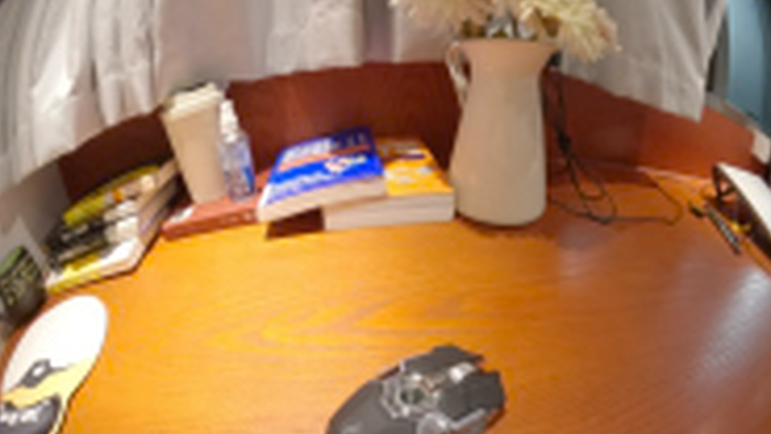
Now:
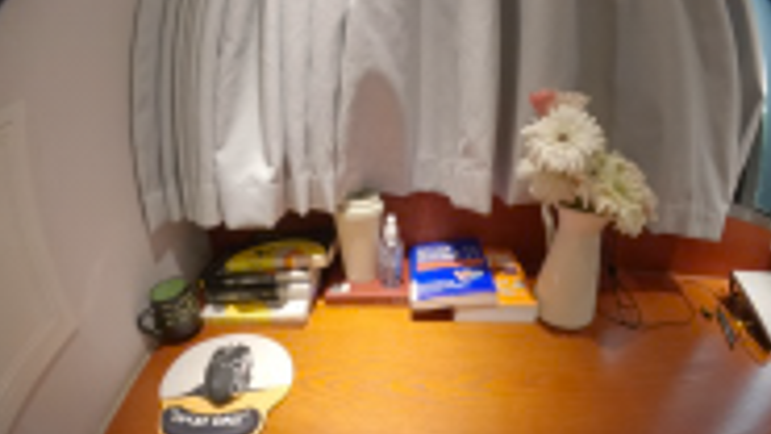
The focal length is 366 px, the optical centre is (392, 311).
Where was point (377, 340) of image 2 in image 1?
[213, 273]
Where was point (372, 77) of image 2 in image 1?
out of view
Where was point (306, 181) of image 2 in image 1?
[113, 84]
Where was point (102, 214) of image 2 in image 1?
out of view
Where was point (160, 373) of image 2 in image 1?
[4, 365]
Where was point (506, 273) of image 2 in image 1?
[406, 160]
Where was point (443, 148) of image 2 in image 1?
[303, 13]
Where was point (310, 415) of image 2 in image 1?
[109, 397]
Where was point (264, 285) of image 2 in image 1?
[94, 230]
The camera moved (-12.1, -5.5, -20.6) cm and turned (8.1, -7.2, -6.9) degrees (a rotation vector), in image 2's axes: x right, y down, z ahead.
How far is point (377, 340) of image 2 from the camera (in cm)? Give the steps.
Same point in image 1: (213, 273)
Lens distortion: too large to triangulate
Estimated depth ≈ 59.9 cm
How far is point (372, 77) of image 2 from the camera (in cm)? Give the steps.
Same point in image 1: out of view, so can't triangulate
Estimated depth ≈ 47.0 cm
